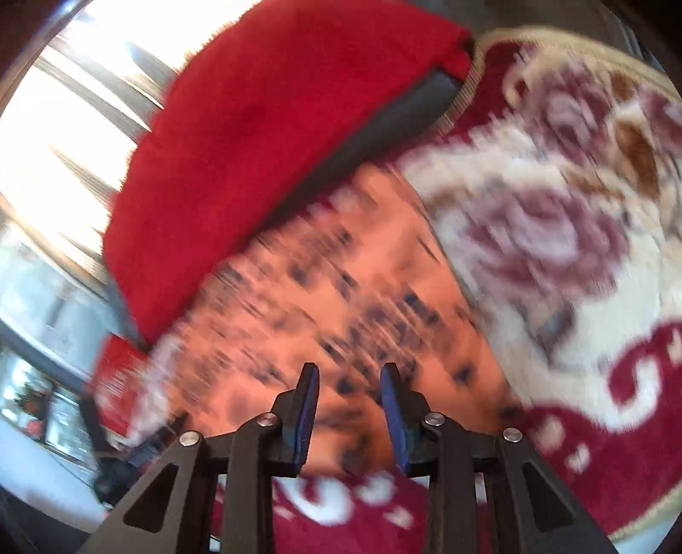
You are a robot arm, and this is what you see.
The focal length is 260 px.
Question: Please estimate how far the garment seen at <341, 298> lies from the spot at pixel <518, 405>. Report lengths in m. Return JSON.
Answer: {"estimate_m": 0.138}

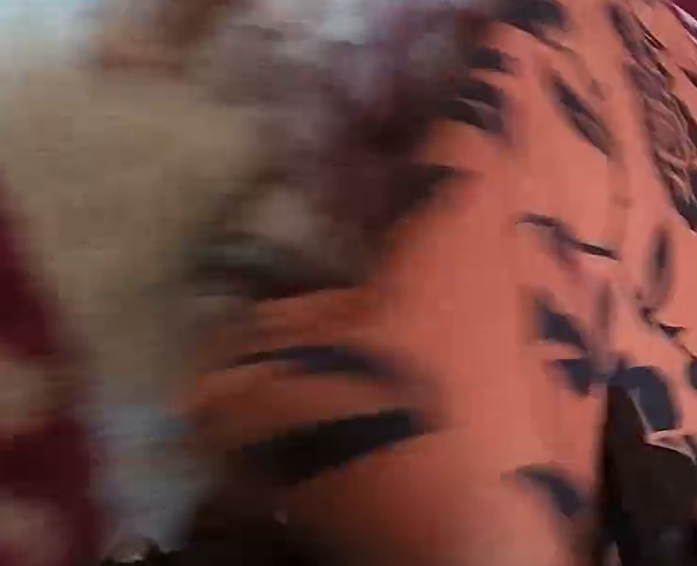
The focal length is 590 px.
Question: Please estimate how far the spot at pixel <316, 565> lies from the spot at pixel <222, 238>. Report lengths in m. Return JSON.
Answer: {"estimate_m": 0.089}

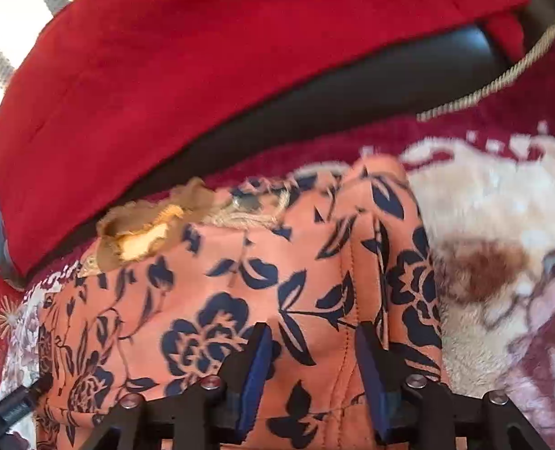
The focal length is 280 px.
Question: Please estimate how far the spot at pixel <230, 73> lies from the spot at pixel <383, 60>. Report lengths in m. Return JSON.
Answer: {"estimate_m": 0.196}

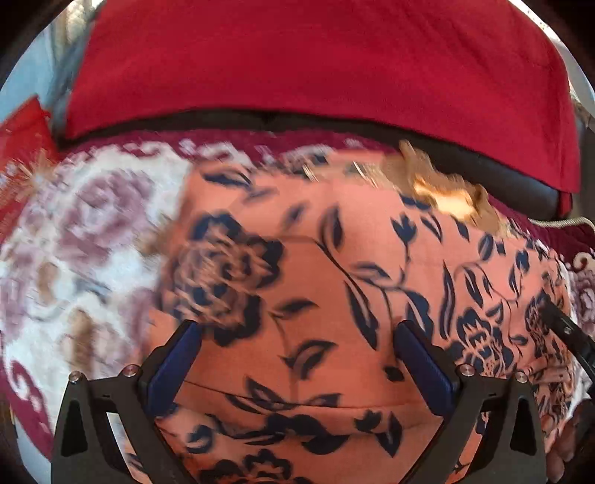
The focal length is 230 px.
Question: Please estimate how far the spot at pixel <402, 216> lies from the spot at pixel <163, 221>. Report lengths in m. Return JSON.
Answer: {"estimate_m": 0.229}

